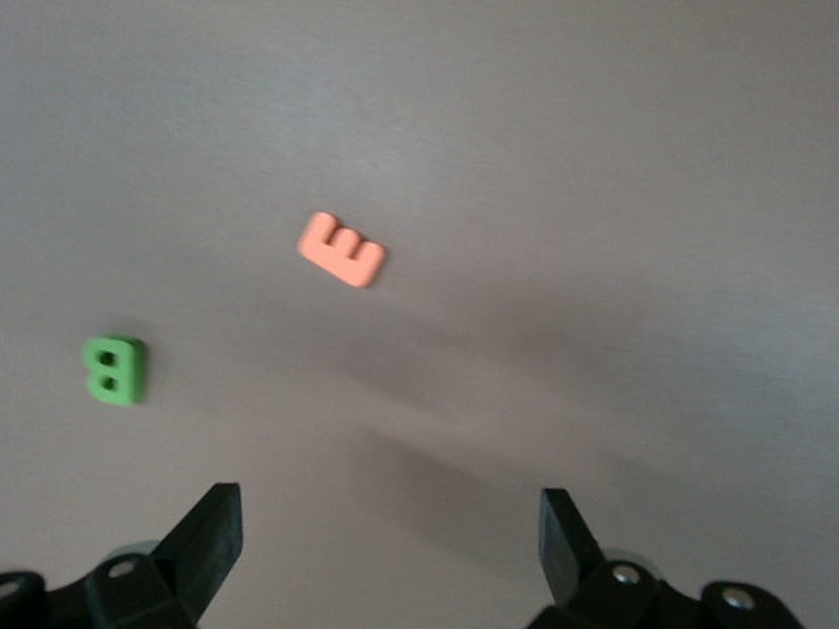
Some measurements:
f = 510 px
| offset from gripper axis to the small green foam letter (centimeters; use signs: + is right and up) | [-14, 4] |
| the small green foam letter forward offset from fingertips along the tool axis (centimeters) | 8 |
